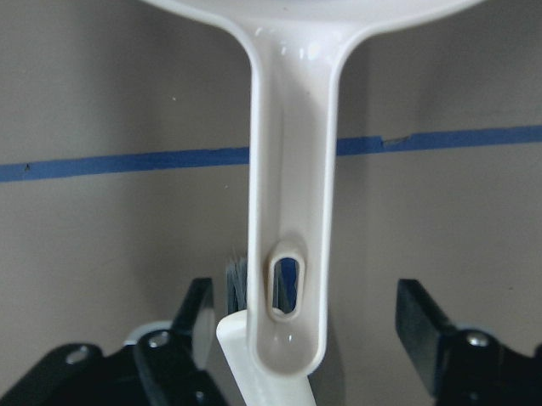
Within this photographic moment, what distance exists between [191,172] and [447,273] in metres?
0.167

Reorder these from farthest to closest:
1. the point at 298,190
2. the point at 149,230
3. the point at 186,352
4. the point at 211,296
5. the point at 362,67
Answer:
the point at 149,230, the point at 362,67, the point at 298,190, the point at 211,296, the point at 186,352

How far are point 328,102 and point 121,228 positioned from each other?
5.26 inches

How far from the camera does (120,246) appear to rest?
226mm

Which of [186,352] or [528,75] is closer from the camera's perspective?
[186,352]

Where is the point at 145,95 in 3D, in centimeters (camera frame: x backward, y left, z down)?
(-19.8, 6.3, -5.4)

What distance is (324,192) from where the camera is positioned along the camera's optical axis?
0.178m

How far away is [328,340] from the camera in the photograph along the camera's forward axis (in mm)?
255

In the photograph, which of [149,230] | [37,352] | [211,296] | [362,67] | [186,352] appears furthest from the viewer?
[37,352]

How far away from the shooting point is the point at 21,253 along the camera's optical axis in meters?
0.224

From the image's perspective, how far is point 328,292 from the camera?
243 millimetres

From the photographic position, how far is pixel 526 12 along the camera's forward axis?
0.643 ft

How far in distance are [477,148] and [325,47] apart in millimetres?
109

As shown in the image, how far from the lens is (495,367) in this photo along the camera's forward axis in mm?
97

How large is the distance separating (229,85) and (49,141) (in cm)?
9.7

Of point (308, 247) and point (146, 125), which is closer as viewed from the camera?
point (308, 247)

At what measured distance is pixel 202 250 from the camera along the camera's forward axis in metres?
0.229

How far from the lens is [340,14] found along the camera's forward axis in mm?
180

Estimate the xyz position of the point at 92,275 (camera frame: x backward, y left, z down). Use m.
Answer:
(-0.231, 0.105, 0.043)

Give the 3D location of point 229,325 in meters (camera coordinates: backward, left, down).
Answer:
(-0.179, 0.019, 0.056)

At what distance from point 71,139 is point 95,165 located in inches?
0.67

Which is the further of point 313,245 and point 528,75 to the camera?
point 528,75

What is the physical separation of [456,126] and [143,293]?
204 millimetres
